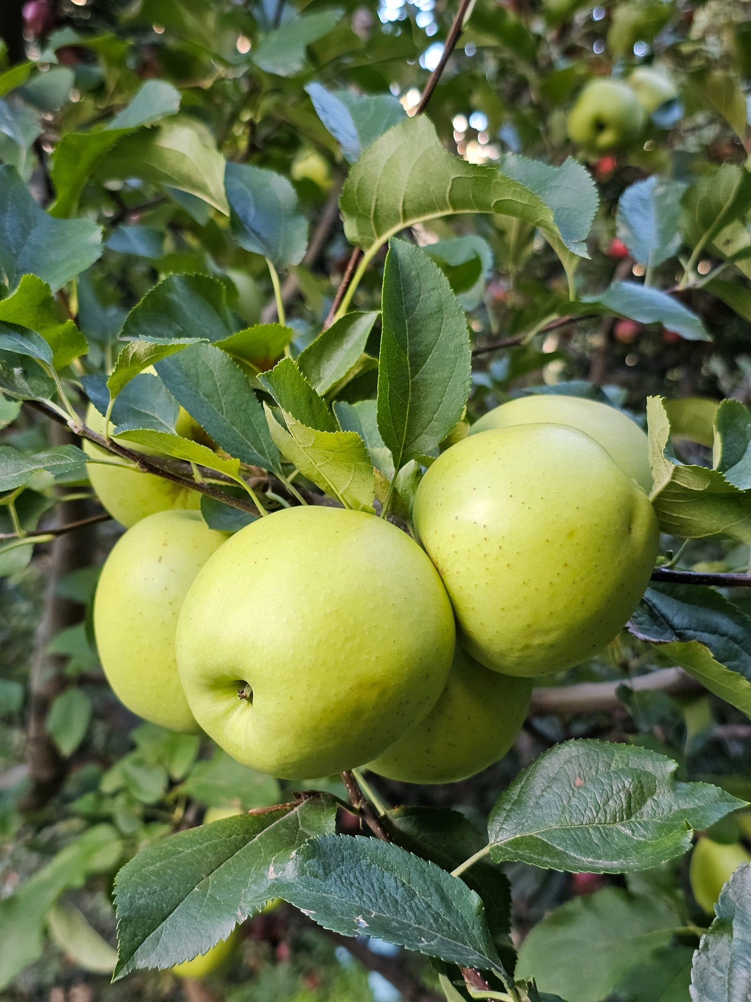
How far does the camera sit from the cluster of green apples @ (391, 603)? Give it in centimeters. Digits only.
22.7
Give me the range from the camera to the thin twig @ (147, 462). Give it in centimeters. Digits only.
26.1
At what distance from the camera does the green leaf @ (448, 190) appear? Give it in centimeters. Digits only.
28.0
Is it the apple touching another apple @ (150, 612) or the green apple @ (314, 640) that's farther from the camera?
apple touching another apple
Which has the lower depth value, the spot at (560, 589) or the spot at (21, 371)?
spot at (560, 589)
